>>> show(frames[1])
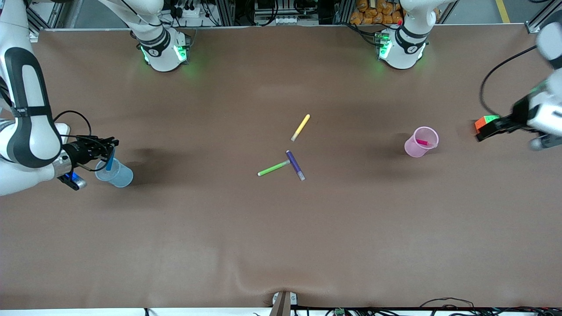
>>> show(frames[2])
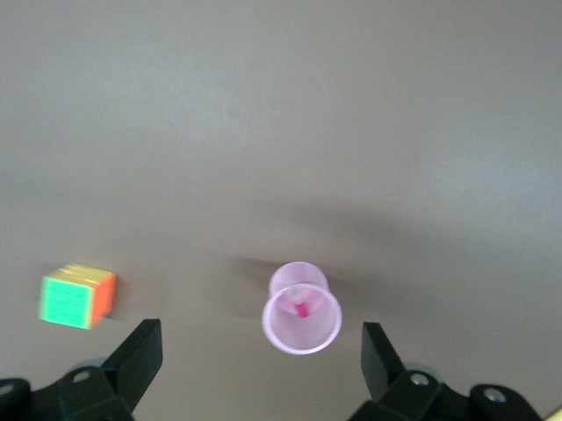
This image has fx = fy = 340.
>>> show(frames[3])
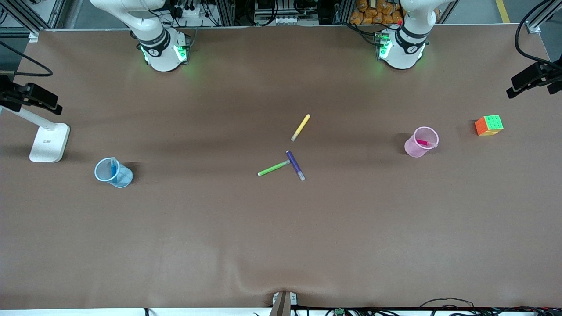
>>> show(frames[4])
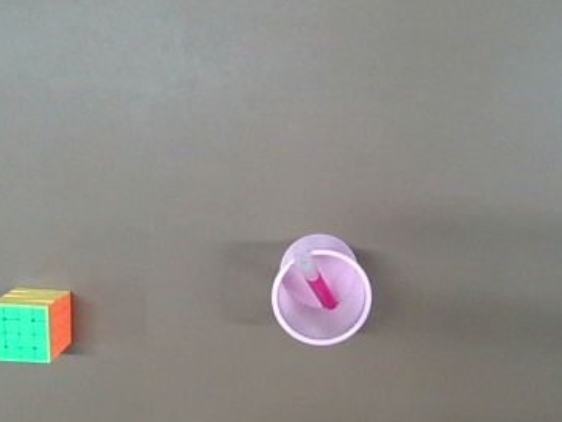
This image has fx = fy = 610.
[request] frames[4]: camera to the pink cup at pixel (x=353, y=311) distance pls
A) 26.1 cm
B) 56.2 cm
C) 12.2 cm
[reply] B
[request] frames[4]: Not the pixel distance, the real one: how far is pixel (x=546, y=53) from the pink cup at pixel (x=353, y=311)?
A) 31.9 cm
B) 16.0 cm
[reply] A
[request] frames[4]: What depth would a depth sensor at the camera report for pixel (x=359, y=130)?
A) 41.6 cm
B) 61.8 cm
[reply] B
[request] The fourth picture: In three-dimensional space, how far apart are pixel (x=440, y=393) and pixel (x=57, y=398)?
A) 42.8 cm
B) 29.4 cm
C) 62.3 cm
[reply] A
